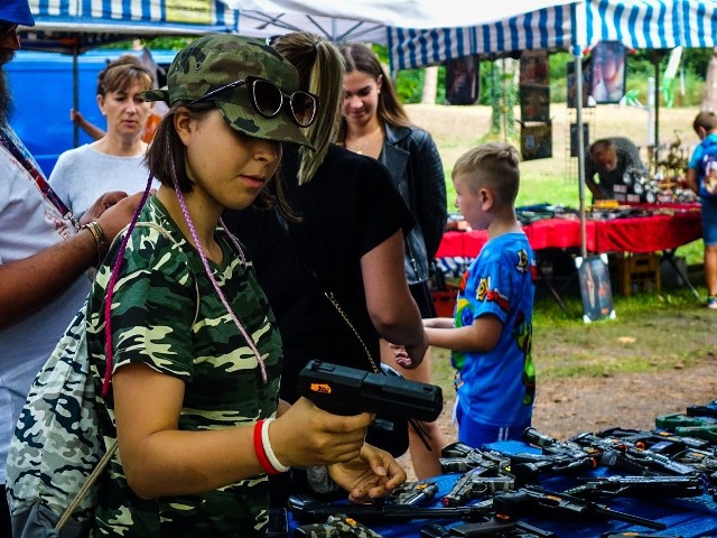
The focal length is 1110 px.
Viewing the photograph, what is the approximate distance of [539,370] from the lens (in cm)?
840

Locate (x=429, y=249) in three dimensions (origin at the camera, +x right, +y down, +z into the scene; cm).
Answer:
(34, -9, 528)

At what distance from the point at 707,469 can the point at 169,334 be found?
1.80 metres

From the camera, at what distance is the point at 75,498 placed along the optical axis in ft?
6.25

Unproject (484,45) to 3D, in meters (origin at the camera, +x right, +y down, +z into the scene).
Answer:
(1.12, -2.00, 9.95)

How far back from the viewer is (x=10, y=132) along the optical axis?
8.67ft

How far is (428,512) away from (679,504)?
25.2 inches

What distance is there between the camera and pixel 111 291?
1.81 m

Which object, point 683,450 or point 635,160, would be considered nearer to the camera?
point 683,450

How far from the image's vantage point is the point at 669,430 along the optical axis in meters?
3.59

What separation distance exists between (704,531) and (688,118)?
95.9 ft

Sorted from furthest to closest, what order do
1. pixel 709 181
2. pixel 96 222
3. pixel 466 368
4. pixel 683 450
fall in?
pixel 709 181 > pixel 466 368 > pixel 683 450 > pixel 96 222

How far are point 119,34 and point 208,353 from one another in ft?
24.8

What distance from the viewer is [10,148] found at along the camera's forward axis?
8.26 ft

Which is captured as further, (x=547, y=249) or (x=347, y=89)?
(x=547, y=249)

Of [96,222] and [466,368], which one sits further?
[466,368]

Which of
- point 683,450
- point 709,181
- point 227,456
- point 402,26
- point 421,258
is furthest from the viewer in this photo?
point 709,181

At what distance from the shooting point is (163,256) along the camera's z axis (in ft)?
6.02

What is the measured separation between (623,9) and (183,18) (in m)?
3.53

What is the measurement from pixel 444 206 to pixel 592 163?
750 centimetres

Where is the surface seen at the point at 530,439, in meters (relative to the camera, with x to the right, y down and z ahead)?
(0.51, 0.51, 3.30)

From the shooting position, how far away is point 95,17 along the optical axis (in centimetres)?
769

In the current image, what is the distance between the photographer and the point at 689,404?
24.5 ft
